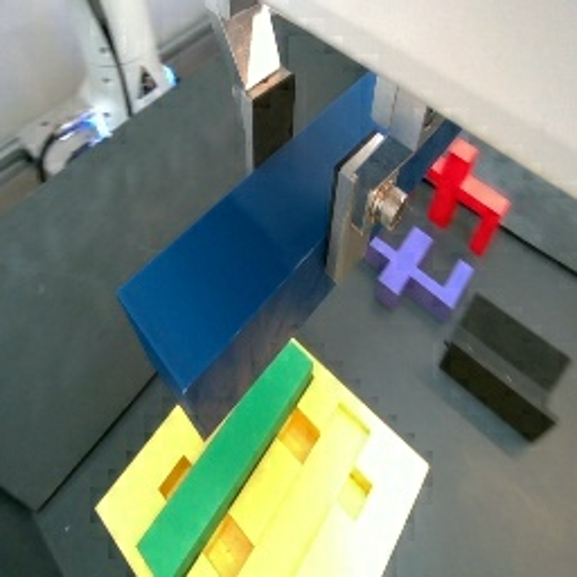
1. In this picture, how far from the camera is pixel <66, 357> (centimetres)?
About 38.9 centimetres.
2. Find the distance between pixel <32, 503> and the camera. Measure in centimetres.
37.2 centimetres, roughly.
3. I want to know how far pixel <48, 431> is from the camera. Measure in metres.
Approximately 0.379 metres.
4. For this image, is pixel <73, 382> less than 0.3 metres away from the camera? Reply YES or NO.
NO
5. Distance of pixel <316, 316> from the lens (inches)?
The depth is 19.4 inches.
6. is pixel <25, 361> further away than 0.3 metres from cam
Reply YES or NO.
YES
